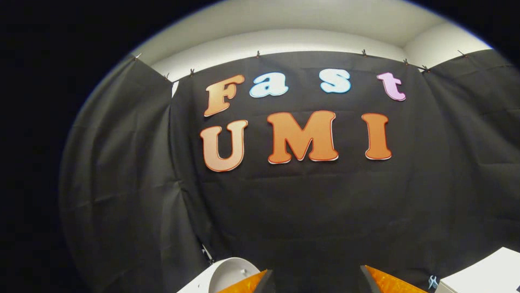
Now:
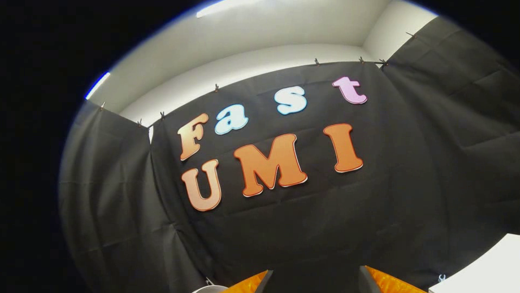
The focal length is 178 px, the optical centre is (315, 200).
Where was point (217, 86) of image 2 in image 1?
[259, 52]
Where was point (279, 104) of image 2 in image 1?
[323, 82]
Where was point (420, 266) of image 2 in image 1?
[418, 263]
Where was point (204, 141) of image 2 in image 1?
[235, 100]
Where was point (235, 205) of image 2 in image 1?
[256, 170]
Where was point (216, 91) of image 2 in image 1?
[257, 57]
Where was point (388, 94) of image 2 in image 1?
[426, 98]
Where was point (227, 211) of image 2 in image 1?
[245, 175]
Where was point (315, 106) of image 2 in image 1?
[357, 92]
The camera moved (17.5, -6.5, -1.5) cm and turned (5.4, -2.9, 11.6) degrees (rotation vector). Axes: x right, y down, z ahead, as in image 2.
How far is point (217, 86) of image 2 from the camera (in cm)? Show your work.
In image 1: (259, 52)
Lens distortion: too large to triangulate
Estimated depth ≈ 103.5 cm
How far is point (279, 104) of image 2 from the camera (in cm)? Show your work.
In image 1: (323, 82)
Lens distortion: too large to triangulate
Estimated depth ≈ 103.6 cm
